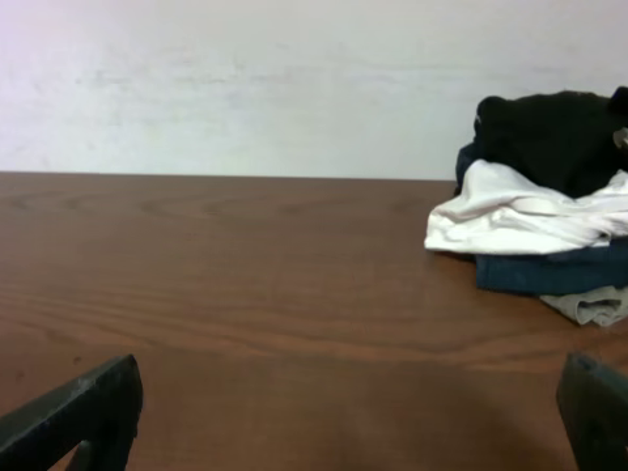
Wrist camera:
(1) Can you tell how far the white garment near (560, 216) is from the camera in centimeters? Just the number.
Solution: 35
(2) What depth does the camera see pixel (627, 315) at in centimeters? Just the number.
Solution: 34
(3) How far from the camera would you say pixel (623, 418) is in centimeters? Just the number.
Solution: 7
